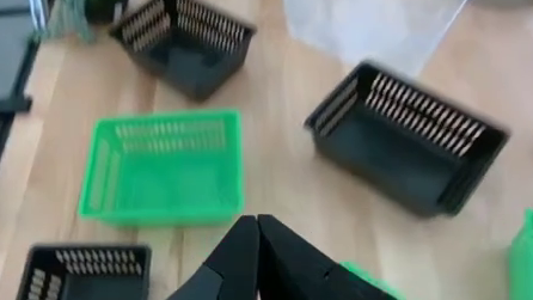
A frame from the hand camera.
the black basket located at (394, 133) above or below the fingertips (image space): Above
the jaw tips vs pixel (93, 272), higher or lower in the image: Higher
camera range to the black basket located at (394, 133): 41.7 centimeters
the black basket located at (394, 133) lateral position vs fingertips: Right: 18.2 centimeters
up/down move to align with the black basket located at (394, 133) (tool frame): Down: 6.0 centimeters
